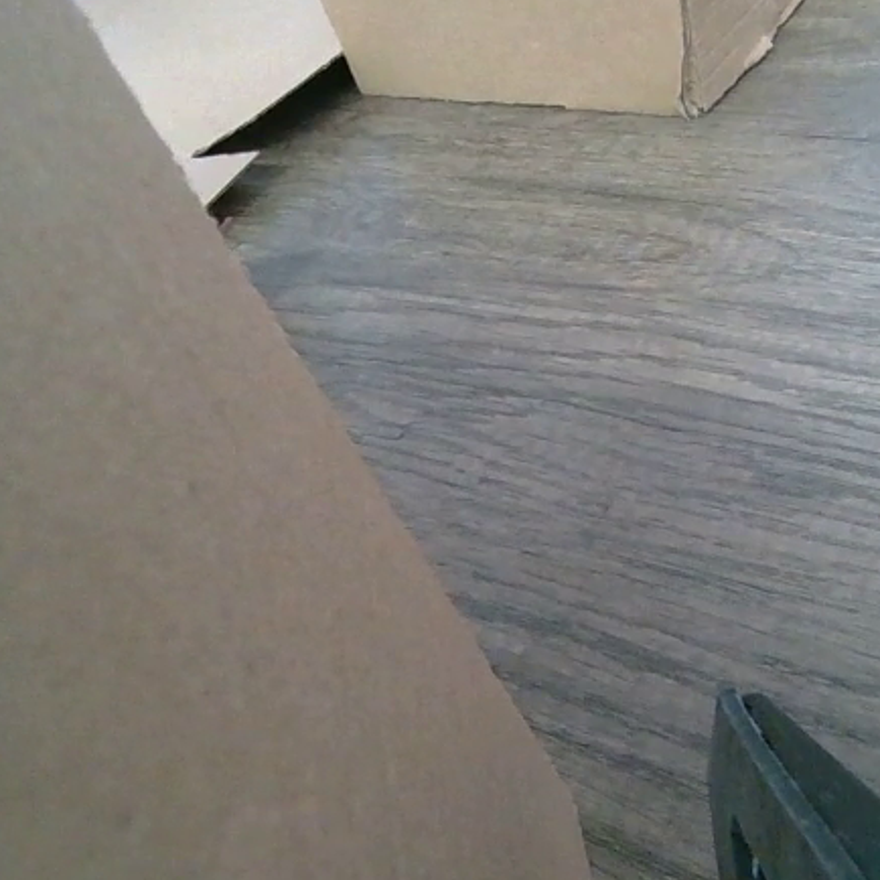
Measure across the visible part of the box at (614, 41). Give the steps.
True size ≈ 19.6 cm
Edge pixels: (341, 41), (771, 41)
Size in the image = 771 − 341 = 430 px
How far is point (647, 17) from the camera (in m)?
0.284
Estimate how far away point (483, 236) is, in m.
0.292
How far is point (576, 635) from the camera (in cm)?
18.3
